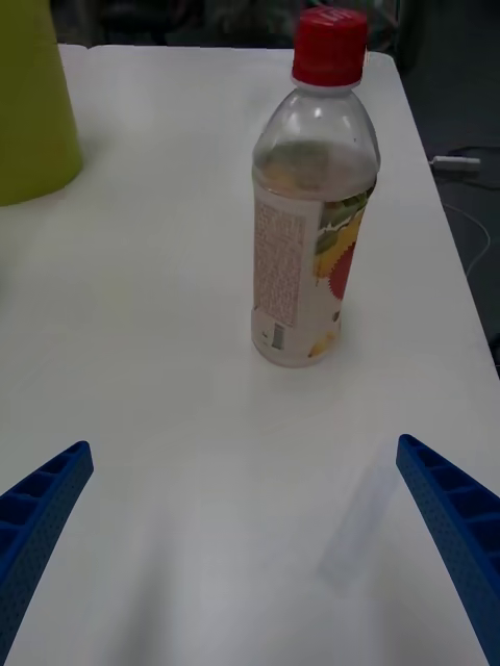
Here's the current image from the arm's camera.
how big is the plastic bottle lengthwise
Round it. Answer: I'd say 0.21 m.
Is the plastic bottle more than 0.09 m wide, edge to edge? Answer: No.
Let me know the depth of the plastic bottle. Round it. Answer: 0.21 m, roughly.
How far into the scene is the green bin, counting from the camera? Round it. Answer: The depth is 0.40 m.
